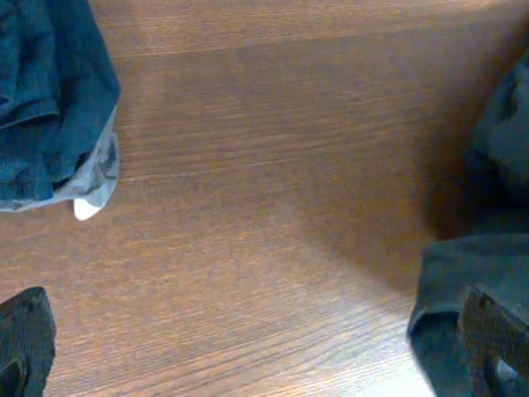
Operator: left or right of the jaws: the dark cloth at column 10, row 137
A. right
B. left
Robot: B
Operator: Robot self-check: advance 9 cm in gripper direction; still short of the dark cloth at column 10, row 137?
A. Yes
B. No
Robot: A
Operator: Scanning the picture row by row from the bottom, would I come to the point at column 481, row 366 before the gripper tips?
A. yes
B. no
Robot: A
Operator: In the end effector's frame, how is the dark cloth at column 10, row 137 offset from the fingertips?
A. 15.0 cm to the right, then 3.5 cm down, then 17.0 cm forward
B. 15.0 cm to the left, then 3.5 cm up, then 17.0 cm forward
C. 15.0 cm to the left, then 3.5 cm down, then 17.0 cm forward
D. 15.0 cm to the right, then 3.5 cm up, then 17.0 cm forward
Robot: C
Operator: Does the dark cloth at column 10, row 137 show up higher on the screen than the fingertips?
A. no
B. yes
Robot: B
